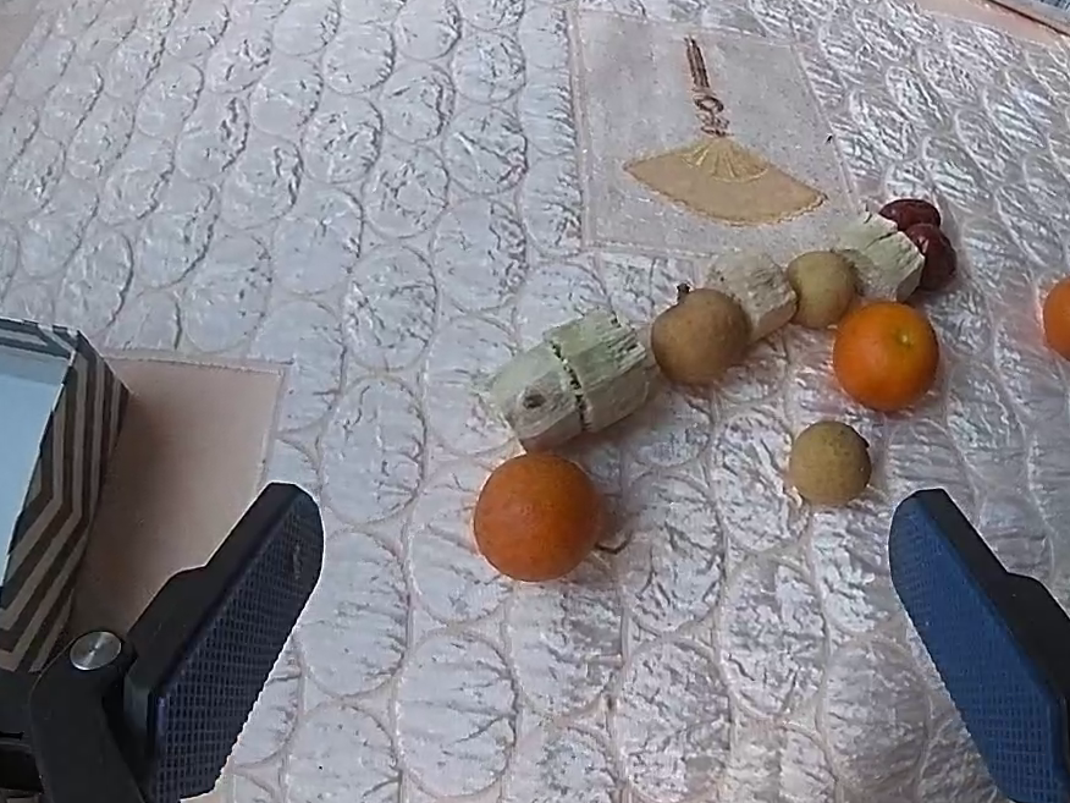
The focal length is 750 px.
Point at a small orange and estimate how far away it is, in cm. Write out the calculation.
Pixel: (538, 516)
Edge pixels: (473, 516), (601, 516)
Size in the image = 601 - 473 = 128 px
Real size ~ 3.1 cm
Depth = focal length * real size / size in the image = 750 * 3.1 / 128 = 18.2 cm
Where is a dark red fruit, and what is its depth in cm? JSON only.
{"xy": [937, 257], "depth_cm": 24.3}
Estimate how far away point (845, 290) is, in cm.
23.3
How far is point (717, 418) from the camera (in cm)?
22.3
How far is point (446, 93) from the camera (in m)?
0.28
